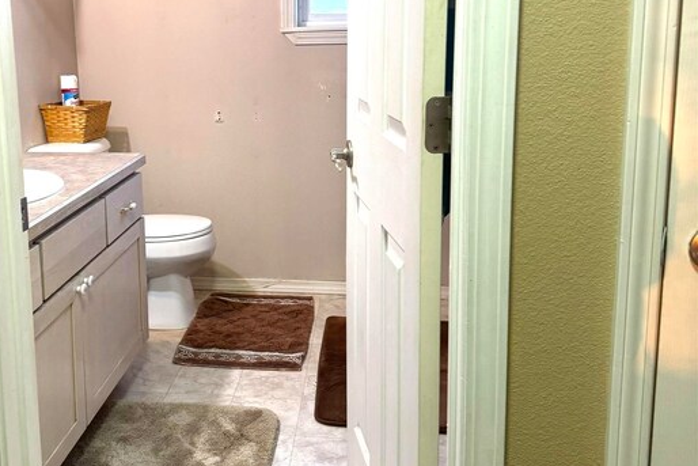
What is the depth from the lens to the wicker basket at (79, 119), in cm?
323.4
